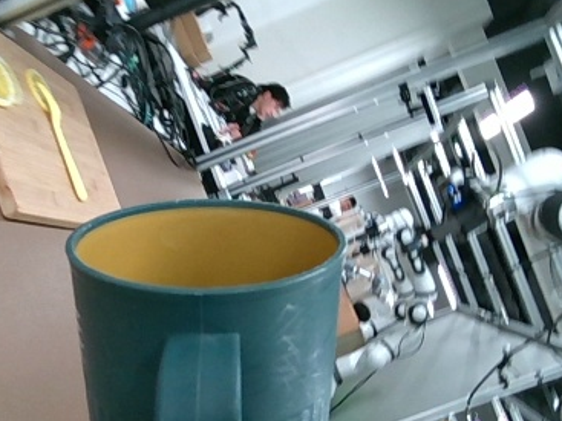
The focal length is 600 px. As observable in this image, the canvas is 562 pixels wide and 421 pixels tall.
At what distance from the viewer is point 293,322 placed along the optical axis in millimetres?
141

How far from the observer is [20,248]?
565mm

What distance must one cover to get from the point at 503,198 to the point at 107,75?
2.609 feet

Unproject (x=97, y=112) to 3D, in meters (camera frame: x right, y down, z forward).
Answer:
(-0.319, -0.169, 1.024)

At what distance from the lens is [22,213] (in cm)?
56.8

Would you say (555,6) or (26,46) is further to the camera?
(555,6)

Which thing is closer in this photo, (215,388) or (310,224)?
(215,388)

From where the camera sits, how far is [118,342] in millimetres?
135

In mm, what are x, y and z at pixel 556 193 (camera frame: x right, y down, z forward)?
(500, -28, 1117)

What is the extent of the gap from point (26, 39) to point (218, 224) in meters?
0.736

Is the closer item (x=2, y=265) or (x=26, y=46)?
(x=2, y=265)

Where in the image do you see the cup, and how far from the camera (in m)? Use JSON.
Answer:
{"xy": [205, 329], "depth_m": 0.131}

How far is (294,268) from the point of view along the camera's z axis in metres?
0.186

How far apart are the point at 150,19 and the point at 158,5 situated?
0.119ft

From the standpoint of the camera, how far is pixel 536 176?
113.8 cm

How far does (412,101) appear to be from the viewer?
1.939 m

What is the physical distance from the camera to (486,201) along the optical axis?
1.121 metres

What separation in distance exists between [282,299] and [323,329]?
21mm
